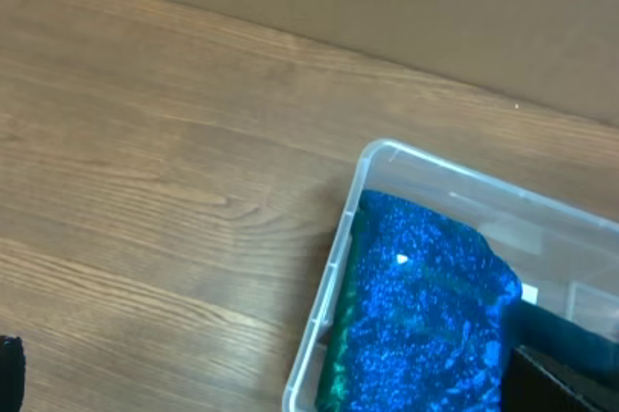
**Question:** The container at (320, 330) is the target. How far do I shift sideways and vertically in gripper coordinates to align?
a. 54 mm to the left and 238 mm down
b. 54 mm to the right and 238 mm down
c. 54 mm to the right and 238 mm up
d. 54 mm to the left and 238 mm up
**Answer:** b. 54 mm to the right and 238 mm down

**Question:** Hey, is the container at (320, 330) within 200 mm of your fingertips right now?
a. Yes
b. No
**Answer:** b. No

